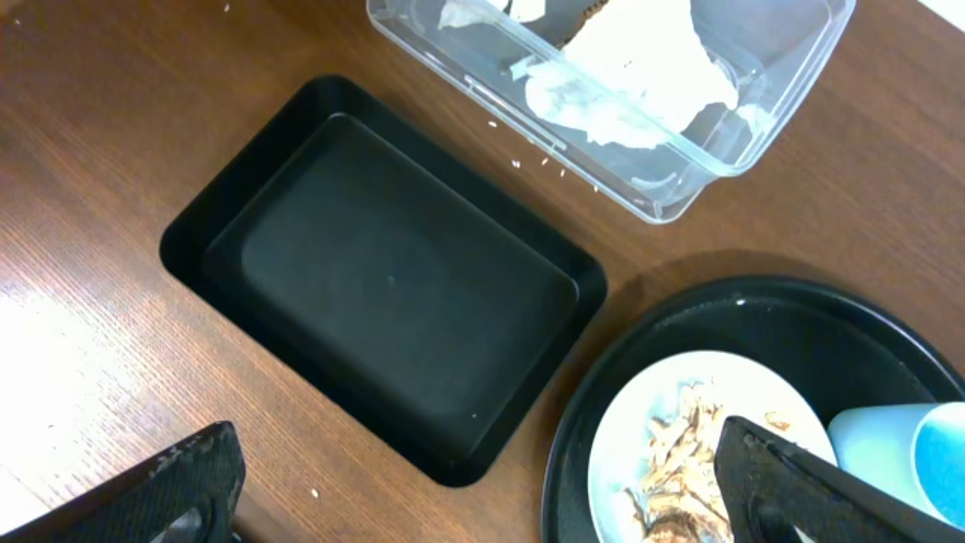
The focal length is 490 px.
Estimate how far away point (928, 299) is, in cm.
41.5
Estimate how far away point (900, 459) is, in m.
0.300
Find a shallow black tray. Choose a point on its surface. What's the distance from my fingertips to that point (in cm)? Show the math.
Where the fingertips would meet: at (479, 445), depth ≈ 9.5 cm
Shallow black tray: at (380, 266), depth ≈ 37.8 cm
Ahead = object depth - fingertip depth = 37.8 - 9.5 = 28.3 cm
Right of the fingertips ≈ -7.9 cm
Down from the fingertips ≈ -3.8 cm
Straight-line distance = sqrt(ahead^2 + right^2 + down^2) = sqrt(28.3^2 + (-7.9)^2 + (-3.8)^2) = 29.6 cm
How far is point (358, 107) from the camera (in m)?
0.392
